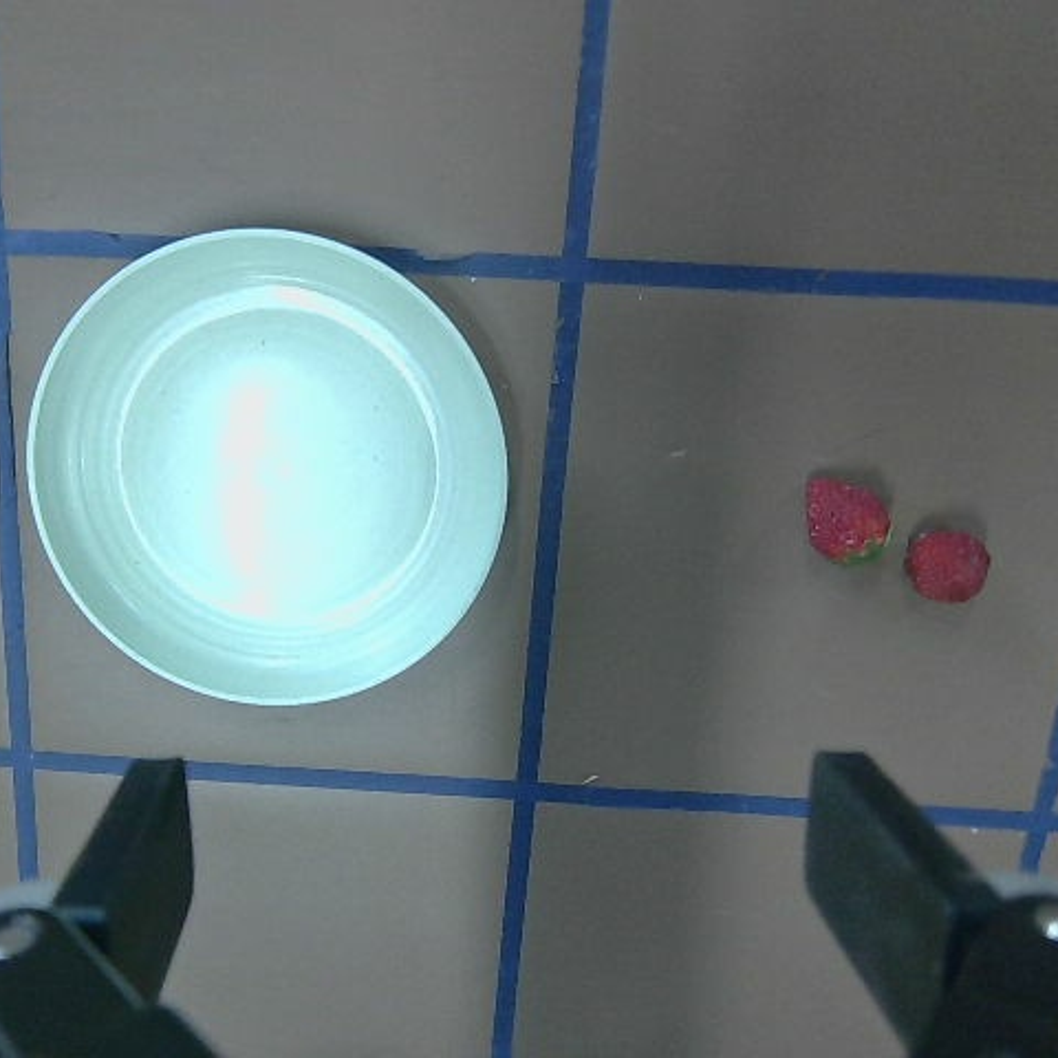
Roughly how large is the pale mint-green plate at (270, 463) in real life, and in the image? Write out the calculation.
Actual size ~ 19.3 cm
Opposite edges: (29, 467), (505, 467)
Apparent size = 505 - 29 = 476 px
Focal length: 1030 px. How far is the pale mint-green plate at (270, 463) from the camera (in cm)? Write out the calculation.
Distance from the camera = focal length * actual size / apparent size = 1030 * 19.3 / 476 = 41.8 cm
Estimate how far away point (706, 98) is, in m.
0.396
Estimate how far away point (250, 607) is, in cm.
44.8
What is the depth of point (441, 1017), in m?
0.515
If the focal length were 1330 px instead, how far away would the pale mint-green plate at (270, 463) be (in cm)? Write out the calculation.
Distance from the camera = focal length * actual size / apparent size = 1330 * 19.3 / 476 = 53.9 cm
